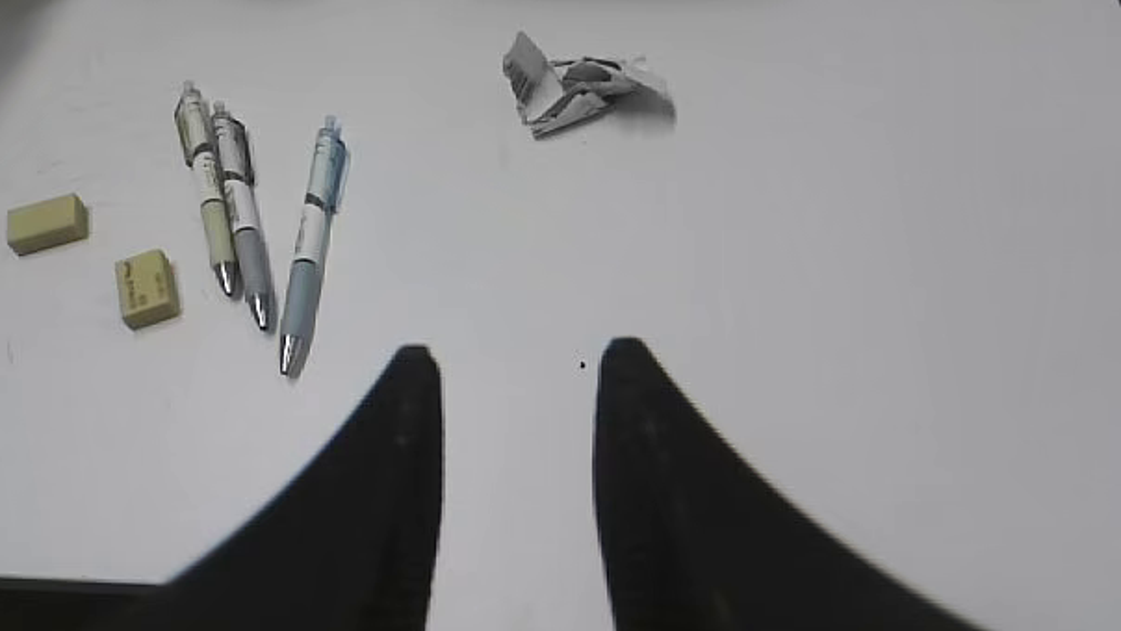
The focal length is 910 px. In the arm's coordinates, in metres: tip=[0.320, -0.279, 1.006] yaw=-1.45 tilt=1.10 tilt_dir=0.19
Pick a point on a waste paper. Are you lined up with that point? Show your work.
Waste paper: at (578, 88)
Spot straight below the gripper: below the image
Gap right in the image ≈ 0.009 m
Gap up in the image ≈ 0.267 m
Image right, in the arm's axes = (cos(yaw), sin(yaw)) = (cos(-1.45), sin(-1.45)) = (0.121, -0.993)
Image up, in the arm's axes = (-sin(yaw), cos(yaw)) = (0.993, 0.121)
Move = gap right × image right + gap up × image up = 0.009 × (0.121, -0.993) + 0.267 × (0.993, 0.121) = (0.266, 0.023) m
Target = tip + move = (0.320, -0.279) + (0.266, 0.023) = (0.586, -0.256) m
Distance to move = √(0.266² + 0.023²) = 0.267 m
Lined up (within 0.02 m)? 0.267 ≥ 0.02, so no
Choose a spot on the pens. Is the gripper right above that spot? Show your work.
Pens: at (240, 214)
Spot straight below the gripper: below the image
Gap right in the image ≈ -0.146 m
Gap up in the image ≈ 0.207 m
Image right, in the arm's axes = (cos(yaw), sin(yaw)) = (cos(-1.45), sin(-1.45)) = (0.121, -0.993)
Image up, in the arm's axes = (-sin(yaw), cos(yaw)) = (0.993, 0.121)
Move = gap right × image right + gap up × image up = -0.146 × (0.121, -0.993) + 0.207 × (0.993, 0.121) = (0.188, 0.170) m
Target = tip + move = (0.320, -0.279) + (0.188, 0.170) = (0.508, -0.109) m
Distance to move = √(0.188² + 0.170²) = 0.253 m
Lined up (within 0.02 m)? 0.253 ≥ 0.02, so no
